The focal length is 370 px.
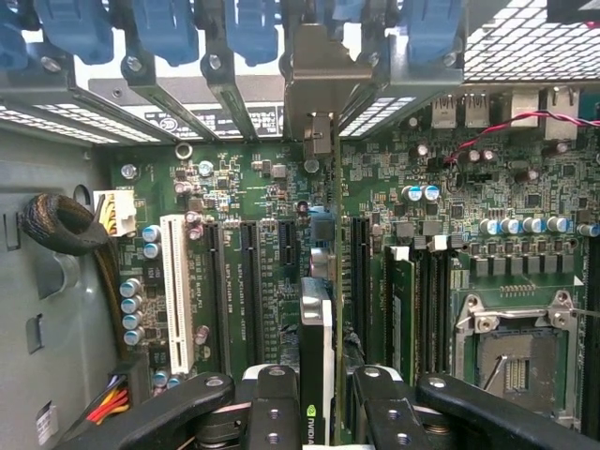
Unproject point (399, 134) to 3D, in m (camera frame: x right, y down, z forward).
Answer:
(0.056, -0.053, 0.205)

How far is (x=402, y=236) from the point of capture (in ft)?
0.681

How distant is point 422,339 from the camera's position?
0.216m

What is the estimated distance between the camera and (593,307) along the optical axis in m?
0.222

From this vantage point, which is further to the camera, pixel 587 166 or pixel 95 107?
pixel 587 166

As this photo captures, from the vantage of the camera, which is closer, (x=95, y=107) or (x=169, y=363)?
(x=95, y=107)

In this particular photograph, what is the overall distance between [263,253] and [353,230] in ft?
0.172

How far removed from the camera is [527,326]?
8.63 inches

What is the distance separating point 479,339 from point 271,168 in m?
0.159

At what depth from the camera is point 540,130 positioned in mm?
184

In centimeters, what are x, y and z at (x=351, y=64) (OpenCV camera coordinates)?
(1.4, -4.3, 9.7)

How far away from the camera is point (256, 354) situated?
21.4 centimetres

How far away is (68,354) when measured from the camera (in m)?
0.170

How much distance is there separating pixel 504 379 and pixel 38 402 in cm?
24.3

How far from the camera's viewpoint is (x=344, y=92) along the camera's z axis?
109 millimetres

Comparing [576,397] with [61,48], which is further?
[576,397]

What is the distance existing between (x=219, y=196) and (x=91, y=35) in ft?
0.415
